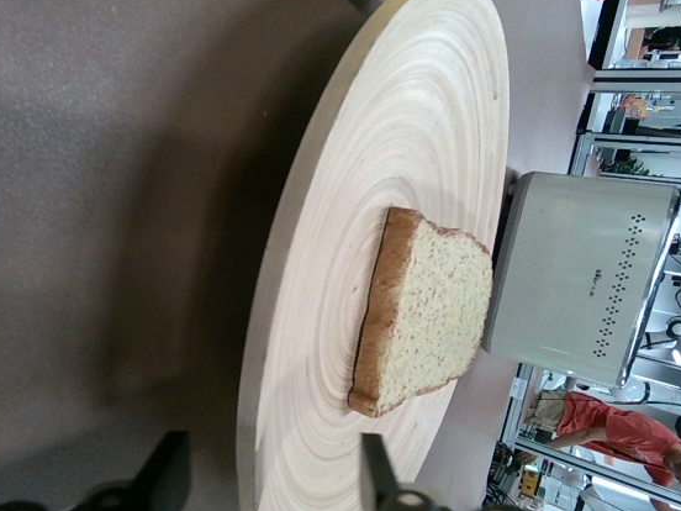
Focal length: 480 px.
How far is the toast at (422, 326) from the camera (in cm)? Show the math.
Physical span ≈ 10.7 cm
Endpoints: (407, 399), (443, 227)
Apparent span = sqrt((443 - 407)^2 + (399 - 227)^2) = 176 px
Depth = focal length * physical span / apparent span = 480 * 10.7 / 176 = 29.2 cm
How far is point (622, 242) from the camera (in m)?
0.54
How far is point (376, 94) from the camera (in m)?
0.18
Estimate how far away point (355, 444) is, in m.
0.28
